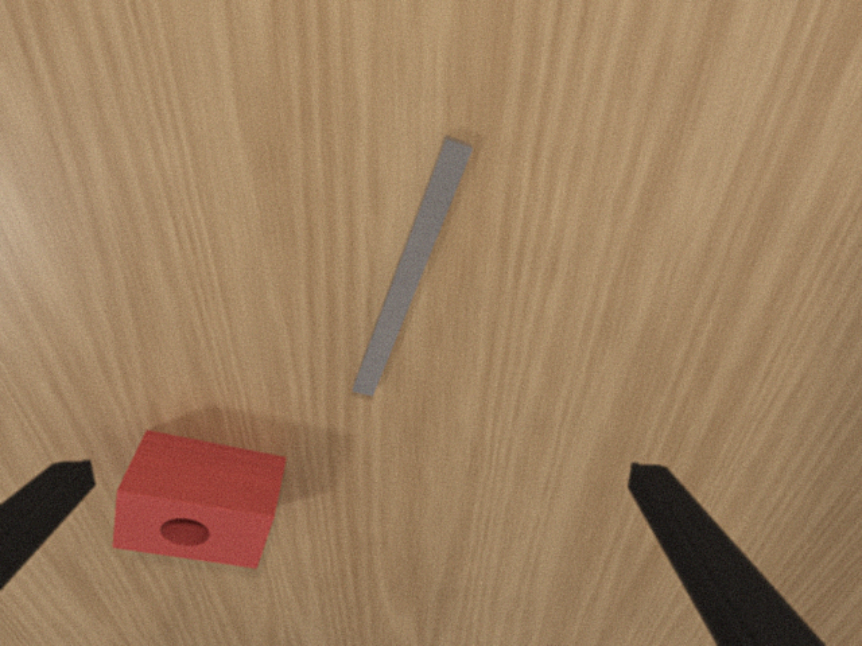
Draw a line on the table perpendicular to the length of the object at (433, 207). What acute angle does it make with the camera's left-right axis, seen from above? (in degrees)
24°

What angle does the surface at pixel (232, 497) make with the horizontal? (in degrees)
90°

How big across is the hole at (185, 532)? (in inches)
1.0 in

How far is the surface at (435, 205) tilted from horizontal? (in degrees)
0°

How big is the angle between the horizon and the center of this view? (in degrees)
54°

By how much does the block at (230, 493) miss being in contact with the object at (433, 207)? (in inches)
2.8 in

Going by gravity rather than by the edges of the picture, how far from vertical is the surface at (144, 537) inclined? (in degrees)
90°

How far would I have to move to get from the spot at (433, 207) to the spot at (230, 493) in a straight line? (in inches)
7.5 in

